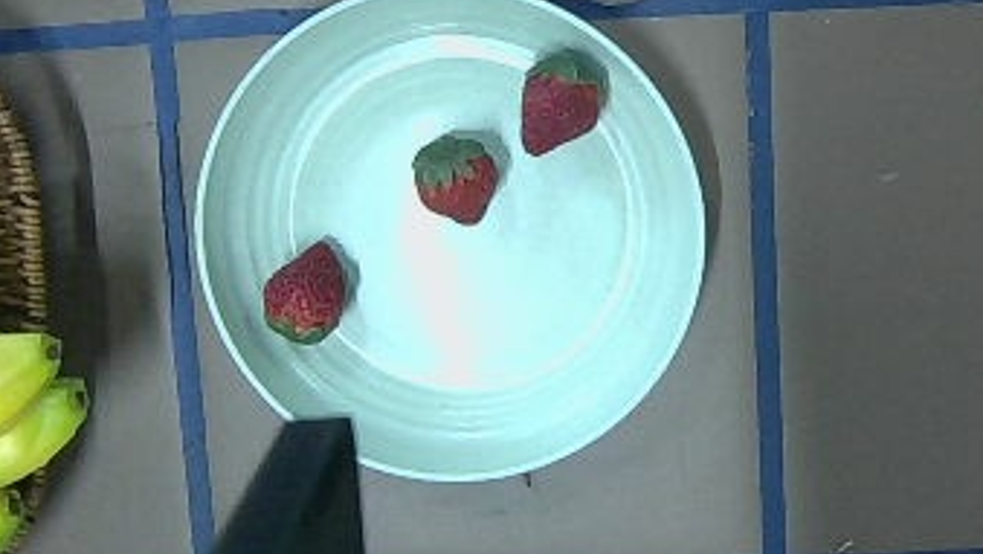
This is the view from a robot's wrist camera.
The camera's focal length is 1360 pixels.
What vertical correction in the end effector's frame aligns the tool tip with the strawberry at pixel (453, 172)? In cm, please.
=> 5.7 cm down
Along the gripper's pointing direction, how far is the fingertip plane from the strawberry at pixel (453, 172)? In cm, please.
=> about 34.7 cm
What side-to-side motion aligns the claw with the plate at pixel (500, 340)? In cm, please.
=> 8.7 cm to the left
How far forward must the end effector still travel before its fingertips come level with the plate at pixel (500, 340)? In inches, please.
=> about 14.5 in
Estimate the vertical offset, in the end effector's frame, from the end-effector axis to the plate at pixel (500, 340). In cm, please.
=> 13.3 cm down
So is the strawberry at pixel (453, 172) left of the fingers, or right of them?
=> left
